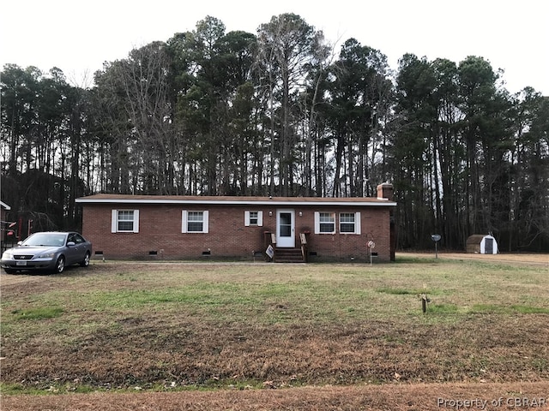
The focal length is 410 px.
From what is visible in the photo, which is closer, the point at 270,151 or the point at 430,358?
the point at 430,358

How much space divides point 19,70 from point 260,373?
1646 inches

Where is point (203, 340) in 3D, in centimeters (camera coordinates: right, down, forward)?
(-99, 189, 574)

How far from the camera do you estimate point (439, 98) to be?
39.3 meters

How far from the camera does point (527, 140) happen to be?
127 ft

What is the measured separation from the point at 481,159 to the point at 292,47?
2198 centimetres

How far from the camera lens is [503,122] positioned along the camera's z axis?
38281mm

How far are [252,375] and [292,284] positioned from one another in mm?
5773

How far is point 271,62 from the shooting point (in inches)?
1358

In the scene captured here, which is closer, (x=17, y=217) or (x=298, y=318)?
(x=298, y=318)

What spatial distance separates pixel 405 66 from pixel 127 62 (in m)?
25.7

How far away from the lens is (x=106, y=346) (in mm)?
5508

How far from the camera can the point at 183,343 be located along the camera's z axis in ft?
18.4

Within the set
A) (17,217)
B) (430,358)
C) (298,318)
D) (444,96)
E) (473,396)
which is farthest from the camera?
(444,96)

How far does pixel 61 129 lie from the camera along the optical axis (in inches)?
1531

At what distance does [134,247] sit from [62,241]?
609 centimetres

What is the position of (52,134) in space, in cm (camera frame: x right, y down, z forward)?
(-2096, -677, 3881)

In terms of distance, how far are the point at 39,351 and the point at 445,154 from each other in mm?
41194

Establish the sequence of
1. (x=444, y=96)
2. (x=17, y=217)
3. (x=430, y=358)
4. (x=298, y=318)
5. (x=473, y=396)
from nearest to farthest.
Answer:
(x=473, y=396)
(x=430, y=358)
(x=298, y=318)
(x=17, y=217)
(x=444, y=96)

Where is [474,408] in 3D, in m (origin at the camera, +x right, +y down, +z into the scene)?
(1.85, 1.87, 3.78)

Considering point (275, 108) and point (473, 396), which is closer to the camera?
point (473, 396)

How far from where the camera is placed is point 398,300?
836 centimetres

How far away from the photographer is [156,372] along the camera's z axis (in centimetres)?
480
